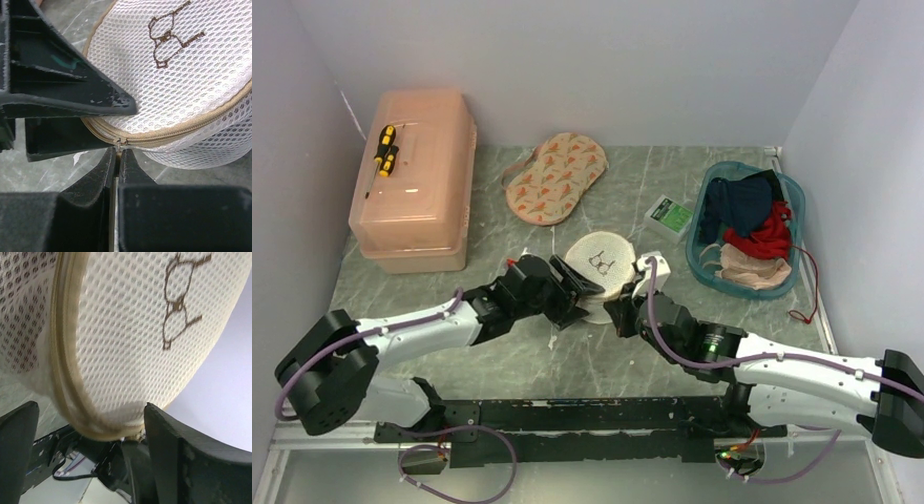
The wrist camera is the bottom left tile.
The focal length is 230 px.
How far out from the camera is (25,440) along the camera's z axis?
4.66 inches

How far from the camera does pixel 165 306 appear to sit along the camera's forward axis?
117 millimetres

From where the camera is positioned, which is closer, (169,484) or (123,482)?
(169,484)

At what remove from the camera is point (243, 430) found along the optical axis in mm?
628

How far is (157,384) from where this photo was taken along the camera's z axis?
0.474 feet

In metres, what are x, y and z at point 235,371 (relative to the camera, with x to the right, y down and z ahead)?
(0.280, -0.018, 0.621)

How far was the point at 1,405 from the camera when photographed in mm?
231

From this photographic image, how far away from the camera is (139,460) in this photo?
165 millimetres

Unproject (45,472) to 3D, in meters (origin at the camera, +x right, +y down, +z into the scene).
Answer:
(-0.151, 0.177, 0.408)

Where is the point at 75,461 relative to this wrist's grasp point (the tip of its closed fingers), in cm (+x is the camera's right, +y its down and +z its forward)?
(-8.0, 15.4, 30.9)

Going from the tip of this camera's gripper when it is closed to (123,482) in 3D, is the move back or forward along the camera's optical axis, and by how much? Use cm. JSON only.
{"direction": "forward", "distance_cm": 25.9}

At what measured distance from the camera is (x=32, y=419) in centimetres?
13.1

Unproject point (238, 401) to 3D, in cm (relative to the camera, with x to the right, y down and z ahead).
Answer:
(29.0, 6.1, 62.6)

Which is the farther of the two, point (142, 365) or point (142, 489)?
point (142, 489)

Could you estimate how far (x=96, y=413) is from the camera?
0.385ft

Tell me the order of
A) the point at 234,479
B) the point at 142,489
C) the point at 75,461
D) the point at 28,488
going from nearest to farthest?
the point at 234,479
the point at 142,489
the point at 28,488
the point at 75,461

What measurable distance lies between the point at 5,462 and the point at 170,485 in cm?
7.1

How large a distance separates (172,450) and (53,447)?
0.343 m

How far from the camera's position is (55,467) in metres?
0.426

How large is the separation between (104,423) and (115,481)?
323 millimetres

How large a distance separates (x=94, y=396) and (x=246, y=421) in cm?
61.7

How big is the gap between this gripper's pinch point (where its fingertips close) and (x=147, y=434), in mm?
41

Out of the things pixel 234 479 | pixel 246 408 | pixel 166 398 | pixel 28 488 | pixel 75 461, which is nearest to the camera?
pixel 234 479

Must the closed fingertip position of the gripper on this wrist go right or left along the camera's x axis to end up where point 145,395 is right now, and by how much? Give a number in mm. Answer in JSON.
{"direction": "right", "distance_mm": 35}

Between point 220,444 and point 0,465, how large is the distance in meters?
0.087

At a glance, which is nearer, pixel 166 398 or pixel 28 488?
pixel 166 398
